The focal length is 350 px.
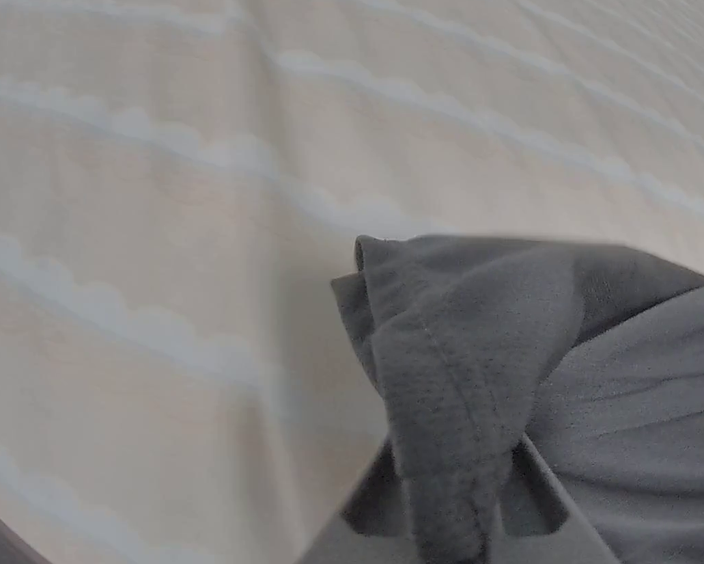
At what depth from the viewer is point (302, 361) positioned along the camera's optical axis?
5.19 inches

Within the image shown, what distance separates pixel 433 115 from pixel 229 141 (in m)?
0.10

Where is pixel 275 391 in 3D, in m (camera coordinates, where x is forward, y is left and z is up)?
(0.128, 0.028, -0.038)

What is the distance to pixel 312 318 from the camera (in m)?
0.14

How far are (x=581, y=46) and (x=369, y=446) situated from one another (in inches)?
12.35

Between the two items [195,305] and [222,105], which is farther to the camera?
[222,105]

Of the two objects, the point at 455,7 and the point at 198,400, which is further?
the point at 455,7

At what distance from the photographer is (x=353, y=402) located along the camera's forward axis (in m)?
0.13

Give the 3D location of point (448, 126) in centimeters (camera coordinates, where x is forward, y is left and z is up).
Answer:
(16.7, -4.8, 8.0)

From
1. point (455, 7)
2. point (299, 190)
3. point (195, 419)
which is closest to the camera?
point (195, 419)

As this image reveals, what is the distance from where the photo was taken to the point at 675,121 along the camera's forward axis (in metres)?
0.19

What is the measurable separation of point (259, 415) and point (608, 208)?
0.20 meters

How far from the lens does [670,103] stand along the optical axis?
19.9 cm

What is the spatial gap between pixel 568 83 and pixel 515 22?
0.07 meters

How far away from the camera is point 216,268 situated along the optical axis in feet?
0.46

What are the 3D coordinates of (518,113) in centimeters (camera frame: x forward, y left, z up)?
(17.5, -9.4, 9.8)

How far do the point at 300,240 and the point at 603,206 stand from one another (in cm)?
16.3

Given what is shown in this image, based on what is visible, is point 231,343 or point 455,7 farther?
point 455,7

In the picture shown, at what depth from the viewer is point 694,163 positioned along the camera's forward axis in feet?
0.60

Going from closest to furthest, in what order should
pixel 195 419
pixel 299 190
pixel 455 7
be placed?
pixel 195 419 < pixel 299 190 < pixel 455 7

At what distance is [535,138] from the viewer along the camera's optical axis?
17.0 cm

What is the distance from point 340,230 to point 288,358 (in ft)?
0.18

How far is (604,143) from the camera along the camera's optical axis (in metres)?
0.18
